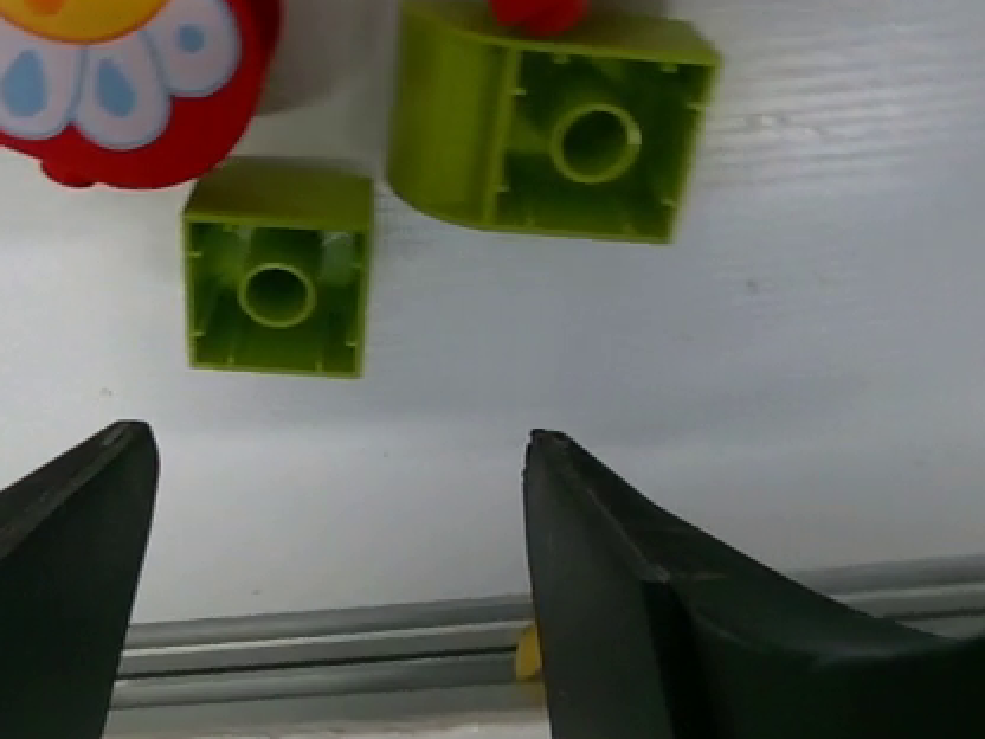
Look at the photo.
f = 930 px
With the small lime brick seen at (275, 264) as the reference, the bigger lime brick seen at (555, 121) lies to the right in the picture.
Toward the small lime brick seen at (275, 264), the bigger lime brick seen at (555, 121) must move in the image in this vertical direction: down.
